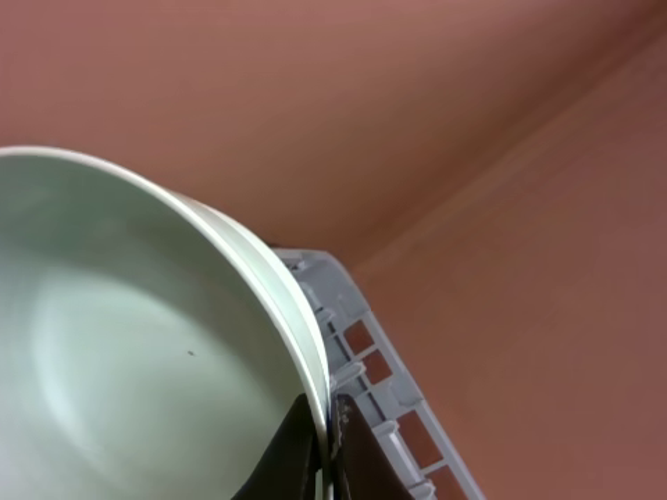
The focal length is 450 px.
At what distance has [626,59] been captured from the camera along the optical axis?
512 millimetres

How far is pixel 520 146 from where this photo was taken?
56.1 cm

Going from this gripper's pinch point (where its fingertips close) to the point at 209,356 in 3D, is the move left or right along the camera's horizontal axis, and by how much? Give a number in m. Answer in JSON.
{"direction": "left", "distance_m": 0.034}

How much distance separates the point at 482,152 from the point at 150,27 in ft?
1.46

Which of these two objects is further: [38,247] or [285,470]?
[38,247]

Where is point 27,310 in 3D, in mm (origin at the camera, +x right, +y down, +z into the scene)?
(-88, 17, 126)

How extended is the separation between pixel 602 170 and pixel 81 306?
566 millimetres

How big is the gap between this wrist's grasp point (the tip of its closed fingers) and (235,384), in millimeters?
44

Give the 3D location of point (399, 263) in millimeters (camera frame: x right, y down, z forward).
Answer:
(92, 18, 632)

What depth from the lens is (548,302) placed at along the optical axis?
544mm

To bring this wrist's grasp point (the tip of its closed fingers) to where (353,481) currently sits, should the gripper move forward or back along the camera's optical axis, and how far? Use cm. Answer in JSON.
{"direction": "back", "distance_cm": 3.6}

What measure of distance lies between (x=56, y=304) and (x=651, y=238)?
572 mm

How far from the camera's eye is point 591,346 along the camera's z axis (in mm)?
520

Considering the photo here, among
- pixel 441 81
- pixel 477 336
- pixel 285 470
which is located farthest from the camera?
pixel 477 336

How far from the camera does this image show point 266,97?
0.875 ft

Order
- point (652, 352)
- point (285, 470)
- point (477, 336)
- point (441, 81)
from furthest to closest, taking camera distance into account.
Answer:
point (477, 336) > point (652, 352) > point (441, 81) > point (285, 470)

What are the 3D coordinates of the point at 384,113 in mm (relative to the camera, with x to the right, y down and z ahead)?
(39, -107, 352)

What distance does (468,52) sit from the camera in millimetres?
341

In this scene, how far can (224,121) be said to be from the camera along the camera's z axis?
0.26 meters

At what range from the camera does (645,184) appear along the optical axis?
0.51 m

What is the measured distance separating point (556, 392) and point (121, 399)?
20.78 inches

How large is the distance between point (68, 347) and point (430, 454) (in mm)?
353

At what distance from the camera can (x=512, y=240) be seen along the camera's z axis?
568 millimetres

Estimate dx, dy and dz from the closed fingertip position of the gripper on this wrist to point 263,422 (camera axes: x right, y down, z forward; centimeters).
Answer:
(-1.7, 1.5, 3.4)

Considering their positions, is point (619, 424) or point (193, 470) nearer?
point (193, 470)

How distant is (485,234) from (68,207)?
538mm

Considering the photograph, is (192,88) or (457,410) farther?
(457,410)
